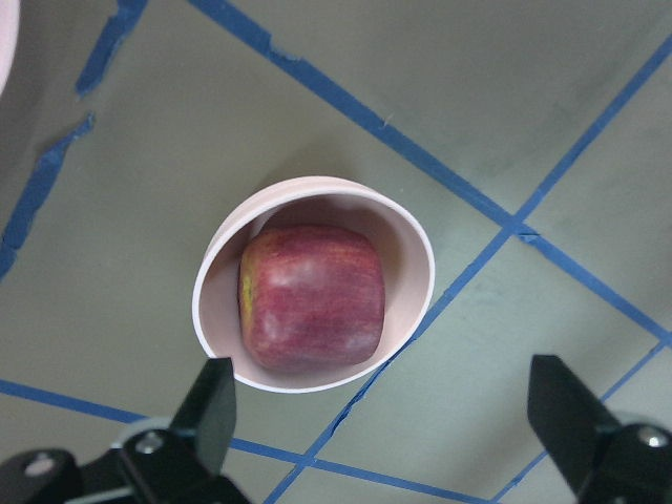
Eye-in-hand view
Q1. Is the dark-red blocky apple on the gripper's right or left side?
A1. left

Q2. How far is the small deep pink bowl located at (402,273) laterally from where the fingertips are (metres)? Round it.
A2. 0.02 meters right

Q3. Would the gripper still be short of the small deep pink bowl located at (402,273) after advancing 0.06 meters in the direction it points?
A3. yes

